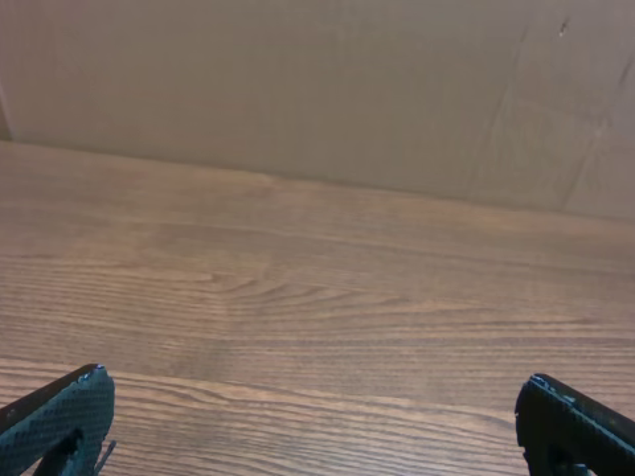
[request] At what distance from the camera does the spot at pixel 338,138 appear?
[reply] 0.588 meters or so.
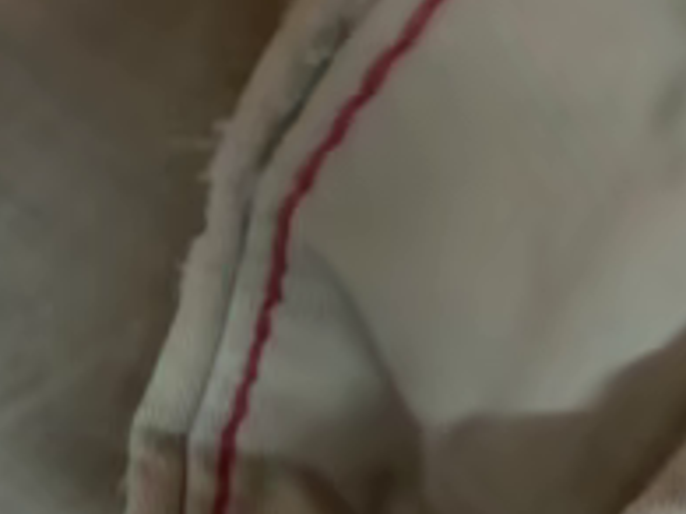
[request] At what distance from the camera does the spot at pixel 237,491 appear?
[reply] 0.091 meters or so.
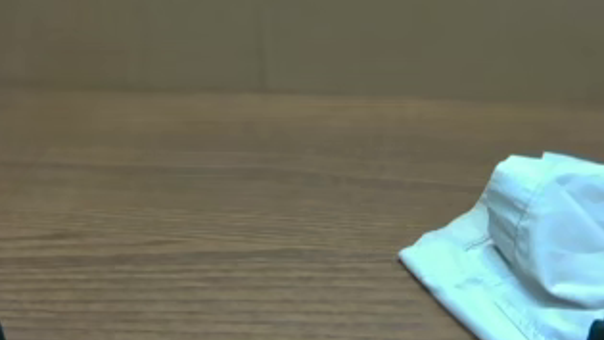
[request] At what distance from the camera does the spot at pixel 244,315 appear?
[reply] 0.364 meters or so.
